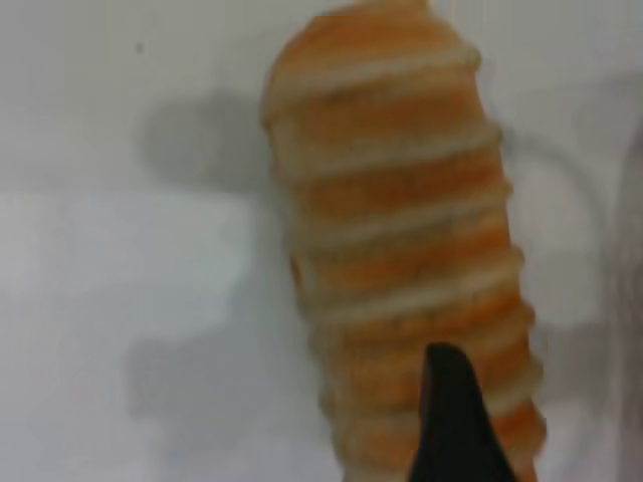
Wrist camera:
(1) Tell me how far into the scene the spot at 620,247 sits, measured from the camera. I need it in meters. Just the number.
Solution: 0.183
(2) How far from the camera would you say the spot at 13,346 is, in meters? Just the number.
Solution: 0.164
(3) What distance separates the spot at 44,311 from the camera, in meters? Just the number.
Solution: 0.164
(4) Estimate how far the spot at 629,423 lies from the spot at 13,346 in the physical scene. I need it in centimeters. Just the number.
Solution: 17.5
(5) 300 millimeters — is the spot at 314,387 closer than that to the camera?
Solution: Yes.
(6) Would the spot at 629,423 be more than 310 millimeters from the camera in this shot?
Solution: No.
